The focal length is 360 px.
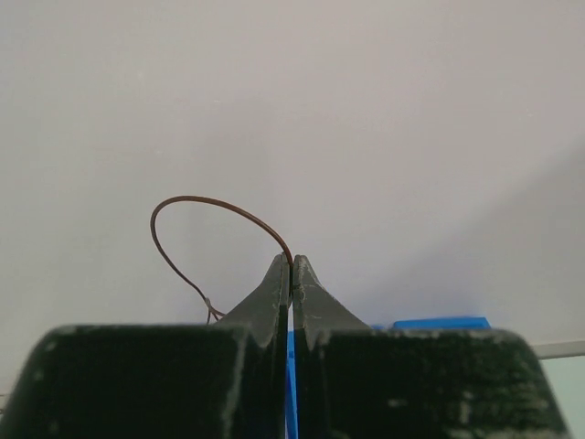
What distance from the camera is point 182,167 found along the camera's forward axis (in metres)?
0.32

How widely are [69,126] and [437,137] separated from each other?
0.32m

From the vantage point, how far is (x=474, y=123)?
0.33 m

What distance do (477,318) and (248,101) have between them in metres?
0.50

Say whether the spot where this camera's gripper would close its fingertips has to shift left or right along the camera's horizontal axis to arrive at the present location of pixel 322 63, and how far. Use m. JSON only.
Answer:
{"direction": "right", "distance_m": 0.022}

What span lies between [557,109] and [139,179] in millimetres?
396

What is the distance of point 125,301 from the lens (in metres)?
0.43

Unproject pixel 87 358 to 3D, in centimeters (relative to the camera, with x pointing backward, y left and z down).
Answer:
(-3.1, 1.9, 1.3)

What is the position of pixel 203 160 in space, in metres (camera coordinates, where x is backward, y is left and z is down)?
(-0.315, 0.082, -0.050)

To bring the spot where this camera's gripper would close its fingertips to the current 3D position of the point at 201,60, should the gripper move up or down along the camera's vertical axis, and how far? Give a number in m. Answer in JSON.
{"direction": "up", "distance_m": 0.133}

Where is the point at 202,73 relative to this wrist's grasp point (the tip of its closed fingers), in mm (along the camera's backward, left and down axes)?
(-118, 69, -126)

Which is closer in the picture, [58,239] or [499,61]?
[499,61]

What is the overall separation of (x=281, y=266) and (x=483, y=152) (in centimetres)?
30.7

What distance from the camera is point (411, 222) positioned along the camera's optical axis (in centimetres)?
40.4

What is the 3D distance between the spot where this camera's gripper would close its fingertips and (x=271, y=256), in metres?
0.26

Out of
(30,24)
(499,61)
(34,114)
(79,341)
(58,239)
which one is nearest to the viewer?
(79,341)

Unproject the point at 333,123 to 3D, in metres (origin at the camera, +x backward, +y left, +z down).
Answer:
(-0.309, -0.033, -0.082)

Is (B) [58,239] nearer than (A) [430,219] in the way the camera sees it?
Yes

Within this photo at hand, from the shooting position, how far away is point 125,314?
1.448 feet

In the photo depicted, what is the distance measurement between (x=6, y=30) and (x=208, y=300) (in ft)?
1.06

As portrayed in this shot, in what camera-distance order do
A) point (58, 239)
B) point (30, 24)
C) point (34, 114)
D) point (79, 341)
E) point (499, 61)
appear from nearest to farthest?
point (79, 341) → point (30, 24) → point (34, 114) → point (499, 61) → point (58, 239)

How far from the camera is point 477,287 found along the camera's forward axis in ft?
1.69

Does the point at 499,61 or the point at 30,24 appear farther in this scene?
the point at 499,61

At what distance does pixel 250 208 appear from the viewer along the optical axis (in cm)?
35.8

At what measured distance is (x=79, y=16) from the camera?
0.23 m

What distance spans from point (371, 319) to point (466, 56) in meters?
0.38

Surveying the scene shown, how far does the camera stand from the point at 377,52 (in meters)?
0.28
